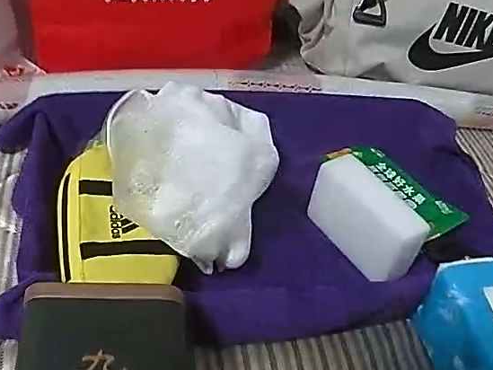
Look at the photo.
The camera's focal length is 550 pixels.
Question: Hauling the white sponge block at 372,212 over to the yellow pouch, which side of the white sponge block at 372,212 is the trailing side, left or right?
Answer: right

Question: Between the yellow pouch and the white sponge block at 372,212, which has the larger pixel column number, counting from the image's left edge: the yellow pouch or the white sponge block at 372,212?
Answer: the white sponge block

